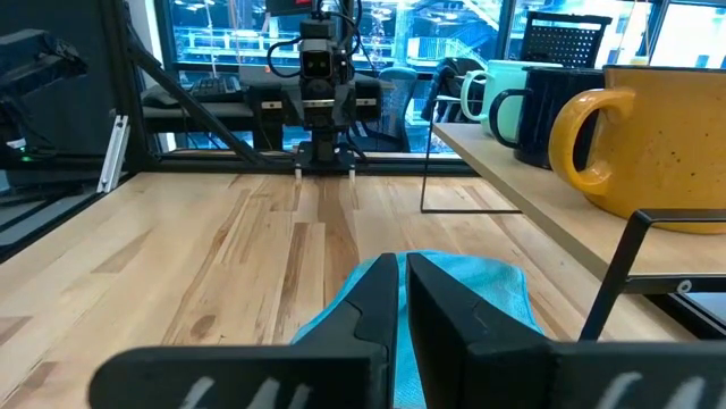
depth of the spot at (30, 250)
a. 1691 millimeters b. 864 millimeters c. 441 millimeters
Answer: c
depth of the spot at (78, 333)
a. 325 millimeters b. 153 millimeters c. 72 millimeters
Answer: a
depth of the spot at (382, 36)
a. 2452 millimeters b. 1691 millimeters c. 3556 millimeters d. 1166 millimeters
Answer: c
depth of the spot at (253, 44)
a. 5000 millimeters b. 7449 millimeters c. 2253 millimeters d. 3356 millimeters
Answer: d
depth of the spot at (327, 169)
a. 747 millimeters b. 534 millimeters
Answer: a
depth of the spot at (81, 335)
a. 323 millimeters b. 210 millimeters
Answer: a
